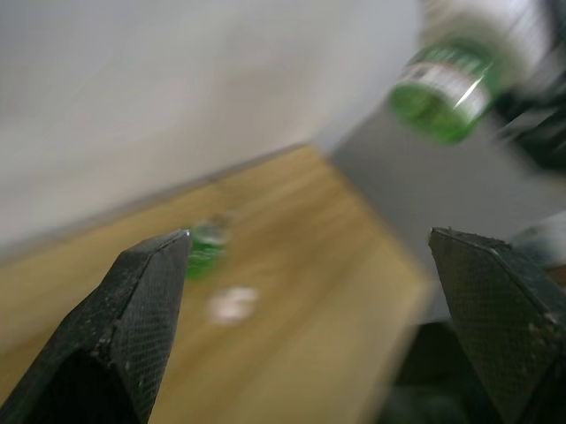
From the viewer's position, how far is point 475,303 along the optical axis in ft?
0.258

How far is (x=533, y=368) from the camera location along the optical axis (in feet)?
0.201

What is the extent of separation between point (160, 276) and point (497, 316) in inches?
2.83

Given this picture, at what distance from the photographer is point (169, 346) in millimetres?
83

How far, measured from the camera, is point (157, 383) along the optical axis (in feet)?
0.247

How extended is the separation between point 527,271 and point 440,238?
0.029 m

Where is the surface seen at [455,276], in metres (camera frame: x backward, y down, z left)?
(-0.088, 0.017, -0.044)

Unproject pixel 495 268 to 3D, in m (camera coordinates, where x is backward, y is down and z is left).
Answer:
(-0.072, 0.012, -0.045)

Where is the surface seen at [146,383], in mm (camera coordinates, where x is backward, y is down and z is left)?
(-68, 34, 27)

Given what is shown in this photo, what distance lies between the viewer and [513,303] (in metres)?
0.066

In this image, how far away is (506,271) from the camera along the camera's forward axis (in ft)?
0.227

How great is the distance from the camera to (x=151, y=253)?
0.076 meters

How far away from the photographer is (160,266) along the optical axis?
78 mm

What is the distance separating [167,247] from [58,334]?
2.9cm

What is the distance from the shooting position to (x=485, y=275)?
0.075 m
